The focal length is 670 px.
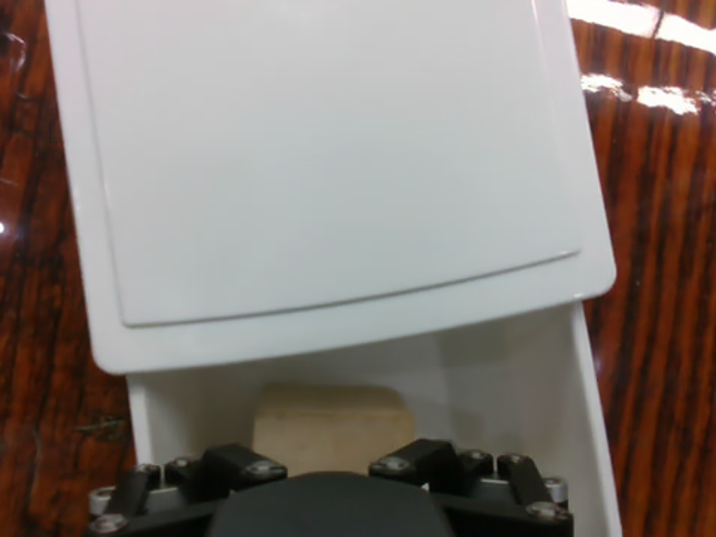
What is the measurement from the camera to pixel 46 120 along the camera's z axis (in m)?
0.402

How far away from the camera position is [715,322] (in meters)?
0.416

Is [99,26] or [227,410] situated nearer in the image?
[99,26]

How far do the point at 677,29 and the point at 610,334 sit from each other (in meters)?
0.194

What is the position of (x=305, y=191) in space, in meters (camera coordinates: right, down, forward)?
(-0.016, -0.024, 0.208)

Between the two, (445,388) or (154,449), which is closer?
(154,449)

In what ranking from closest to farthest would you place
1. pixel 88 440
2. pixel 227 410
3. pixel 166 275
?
pixel 166 275
pixel 227 410
pixel 88 440

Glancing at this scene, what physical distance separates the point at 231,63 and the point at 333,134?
39mm

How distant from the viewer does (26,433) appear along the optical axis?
0.394m

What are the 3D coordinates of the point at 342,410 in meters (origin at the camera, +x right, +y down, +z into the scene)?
(-0.006, 0.052, 0.247)

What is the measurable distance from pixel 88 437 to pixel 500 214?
0.981 feet

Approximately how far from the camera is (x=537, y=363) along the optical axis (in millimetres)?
260

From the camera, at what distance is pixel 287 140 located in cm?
20.8

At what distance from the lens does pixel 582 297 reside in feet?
0.694

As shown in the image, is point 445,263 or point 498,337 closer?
point 445,263

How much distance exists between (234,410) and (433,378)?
0.089 meters

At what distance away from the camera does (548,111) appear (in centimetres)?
21.2

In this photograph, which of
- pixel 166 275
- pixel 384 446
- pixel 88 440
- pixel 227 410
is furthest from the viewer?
pixel 88 440

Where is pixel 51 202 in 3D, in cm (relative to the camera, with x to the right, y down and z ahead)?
(-18.4, -4.0, 40.0)

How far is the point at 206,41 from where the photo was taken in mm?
209

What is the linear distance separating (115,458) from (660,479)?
32.3cm

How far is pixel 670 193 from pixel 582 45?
0.346ft

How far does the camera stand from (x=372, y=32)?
21.1 centimetres
